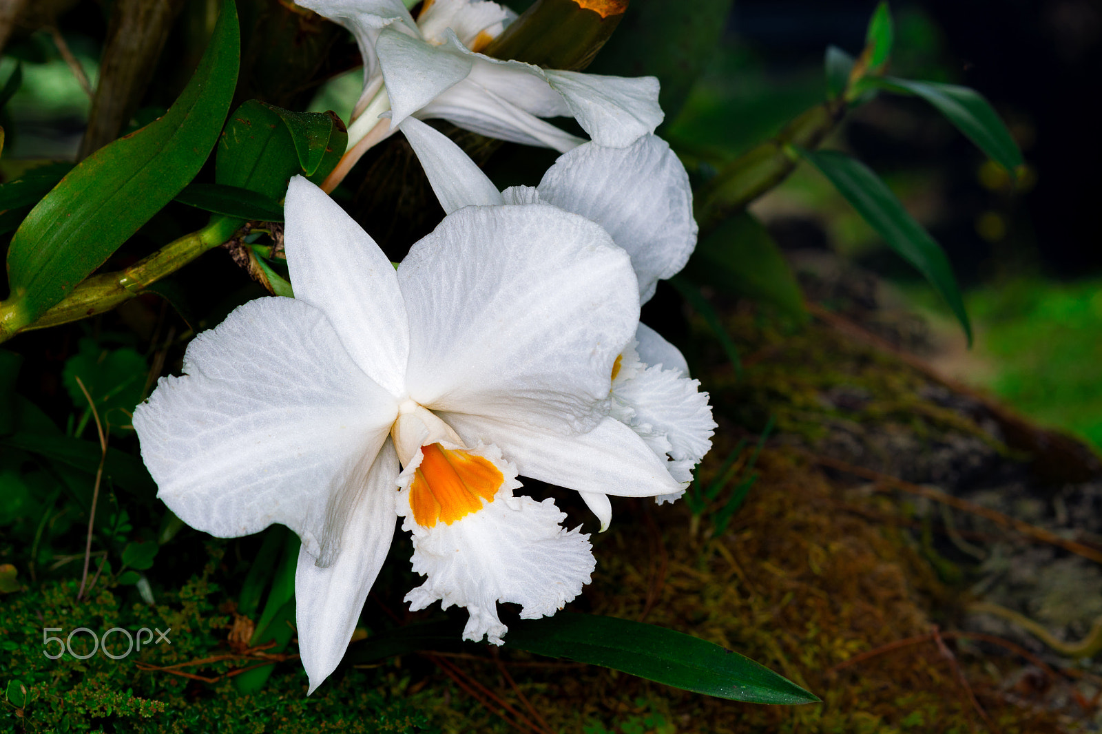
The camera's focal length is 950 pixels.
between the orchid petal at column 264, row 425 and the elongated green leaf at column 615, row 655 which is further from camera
It's the elongated green leaf.
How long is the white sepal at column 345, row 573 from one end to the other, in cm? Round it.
Around 5 cm, longest side.
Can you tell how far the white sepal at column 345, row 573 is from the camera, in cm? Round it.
It's about 18 cm away.
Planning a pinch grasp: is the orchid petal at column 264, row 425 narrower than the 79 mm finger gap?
Yes.
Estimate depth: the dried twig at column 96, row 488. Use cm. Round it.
I'd say 20 cm.
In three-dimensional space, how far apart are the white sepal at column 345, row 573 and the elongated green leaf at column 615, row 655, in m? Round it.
The distance is about 0.06 m.
